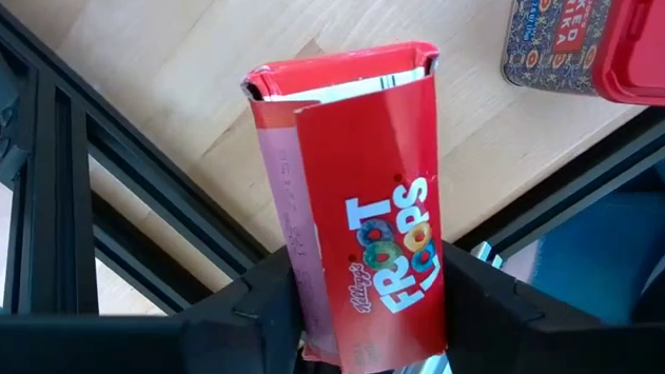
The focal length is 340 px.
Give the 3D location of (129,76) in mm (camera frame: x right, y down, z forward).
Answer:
(-112, -61, 188)

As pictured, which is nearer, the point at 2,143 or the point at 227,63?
the point at 2,143

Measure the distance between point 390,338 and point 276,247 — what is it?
14.9cm

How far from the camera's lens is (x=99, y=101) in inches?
7.42

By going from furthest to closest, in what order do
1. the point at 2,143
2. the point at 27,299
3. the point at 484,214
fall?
the point at 484,214 > the point at 2,143 > the point at 27,299

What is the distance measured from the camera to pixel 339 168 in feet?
0.217

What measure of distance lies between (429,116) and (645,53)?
76mm

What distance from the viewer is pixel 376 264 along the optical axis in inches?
2.85

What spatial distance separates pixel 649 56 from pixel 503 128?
0.091m

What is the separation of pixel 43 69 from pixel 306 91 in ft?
0.599

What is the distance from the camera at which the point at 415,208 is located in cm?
7.0

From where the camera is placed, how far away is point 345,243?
7.1 centimetres

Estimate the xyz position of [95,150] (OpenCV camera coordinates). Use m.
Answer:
(-0.127, -0.020, 0.182)

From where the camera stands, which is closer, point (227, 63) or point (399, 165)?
point (399, 165)

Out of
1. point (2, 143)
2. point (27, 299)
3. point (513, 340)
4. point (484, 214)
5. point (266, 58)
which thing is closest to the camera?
point (513, 340)

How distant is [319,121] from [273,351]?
0.046 meters

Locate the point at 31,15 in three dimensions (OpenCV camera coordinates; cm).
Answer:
(-15.9, -9.1, 18.0)

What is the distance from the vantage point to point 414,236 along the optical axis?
0.235 ft

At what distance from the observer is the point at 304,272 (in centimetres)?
7.6

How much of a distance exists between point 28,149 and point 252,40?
0.359ft

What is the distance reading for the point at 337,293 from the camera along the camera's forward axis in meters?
0.075

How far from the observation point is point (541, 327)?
5.5 cm

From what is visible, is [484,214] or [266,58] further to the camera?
[484,214]
